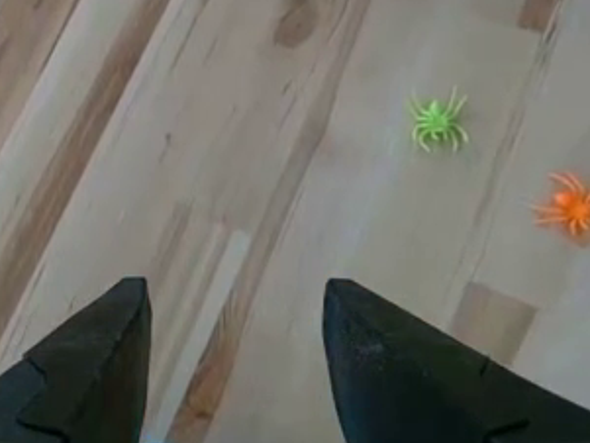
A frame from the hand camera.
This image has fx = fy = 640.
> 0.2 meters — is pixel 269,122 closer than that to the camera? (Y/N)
N.
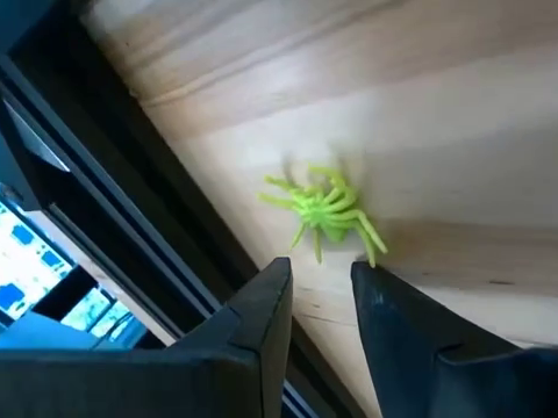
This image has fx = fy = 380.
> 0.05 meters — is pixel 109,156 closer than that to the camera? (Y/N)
N.
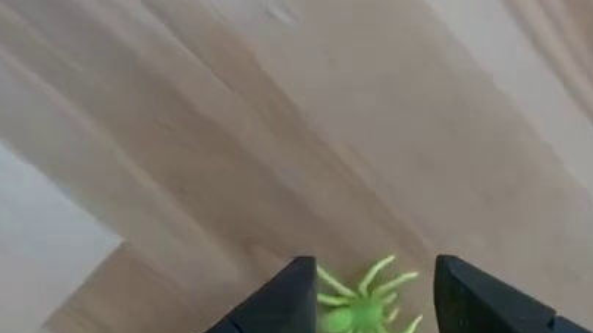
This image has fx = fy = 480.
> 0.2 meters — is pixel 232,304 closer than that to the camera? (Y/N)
Y.
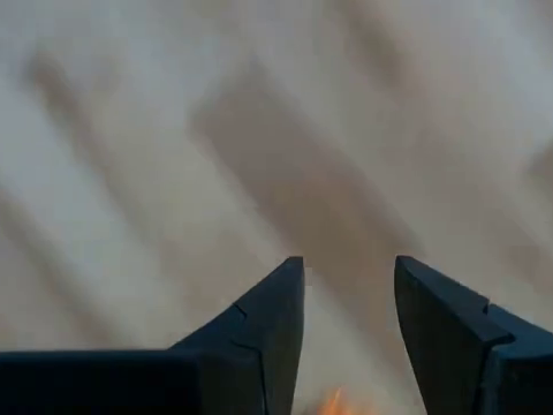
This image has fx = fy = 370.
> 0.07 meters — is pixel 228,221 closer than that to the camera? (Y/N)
N.
